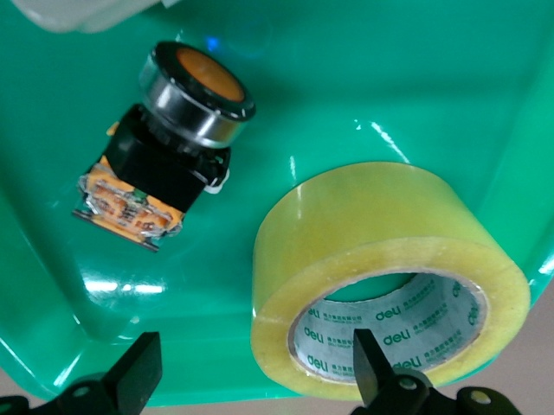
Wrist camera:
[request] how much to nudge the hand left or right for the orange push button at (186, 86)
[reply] 0.014 m left
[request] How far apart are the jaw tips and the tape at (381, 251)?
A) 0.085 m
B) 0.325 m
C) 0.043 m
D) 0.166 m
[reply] A)
